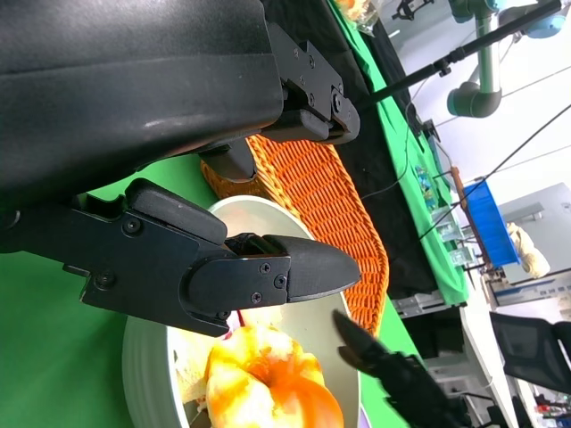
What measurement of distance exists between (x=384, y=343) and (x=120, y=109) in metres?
0.615

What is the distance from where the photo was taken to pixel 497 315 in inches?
74.69

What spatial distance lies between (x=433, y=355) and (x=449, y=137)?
109.1 cm

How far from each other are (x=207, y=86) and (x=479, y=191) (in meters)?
1.125

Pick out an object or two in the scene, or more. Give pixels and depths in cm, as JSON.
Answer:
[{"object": "bread", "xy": [268, 393], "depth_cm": 20.9}, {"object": "basket", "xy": [330, 196], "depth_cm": 46.7}, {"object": "bowl", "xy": [147, 374], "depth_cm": 15.8}]

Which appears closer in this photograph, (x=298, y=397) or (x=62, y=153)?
(x=62, y=153)

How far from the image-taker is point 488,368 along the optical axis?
118.8 cm

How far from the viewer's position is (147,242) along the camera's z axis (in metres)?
0.073

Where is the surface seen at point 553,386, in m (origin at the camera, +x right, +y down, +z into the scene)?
(1.167, 0.764, 1.539)

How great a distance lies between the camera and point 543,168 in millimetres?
1804

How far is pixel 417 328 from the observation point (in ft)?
4.921

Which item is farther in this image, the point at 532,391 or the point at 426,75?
the point at 532,391

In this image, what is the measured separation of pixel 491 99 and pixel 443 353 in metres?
1.017

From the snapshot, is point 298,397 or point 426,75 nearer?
point 298,397

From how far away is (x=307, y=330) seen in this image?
0.317m

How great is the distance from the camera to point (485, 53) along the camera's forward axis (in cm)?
117.2

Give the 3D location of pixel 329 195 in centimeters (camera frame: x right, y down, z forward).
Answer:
(5.1, -2.5, 46.7)

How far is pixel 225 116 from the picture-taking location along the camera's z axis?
0.065 metres
